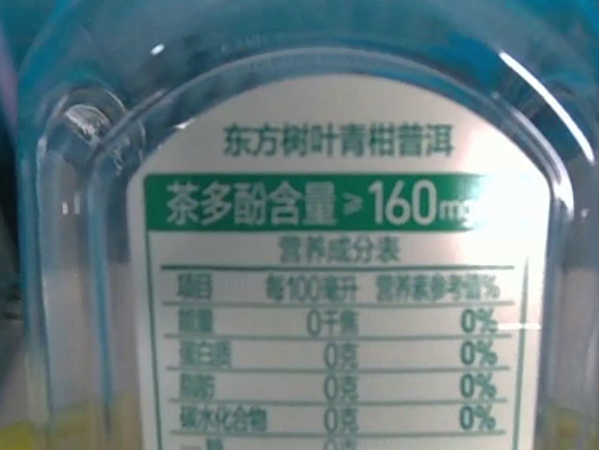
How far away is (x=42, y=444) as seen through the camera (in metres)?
0.075

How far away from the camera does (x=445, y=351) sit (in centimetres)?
5.6

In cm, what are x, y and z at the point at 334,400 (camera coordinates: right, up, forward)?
(0.3, -1.6, 5.7)

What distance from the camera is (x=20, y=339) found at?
0.714 m

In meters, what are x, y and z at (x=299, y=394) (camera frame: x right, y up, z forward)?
(0.000, -0.015, 0.057)

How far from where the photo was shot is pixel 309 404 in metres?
0.057

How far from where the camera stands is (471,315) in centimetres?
5.5

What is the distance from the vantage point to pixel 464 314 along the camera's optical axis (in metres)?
0.055

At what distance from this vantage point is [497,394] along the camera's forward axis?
5.6 centimetres

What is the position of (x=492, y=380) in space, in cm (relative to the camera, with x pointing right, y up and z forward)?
(1.7, -1.4, 5.6)

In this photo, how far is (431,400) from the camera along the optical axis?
0.184ft

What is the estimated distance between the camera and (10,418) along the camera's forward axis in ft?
2.035
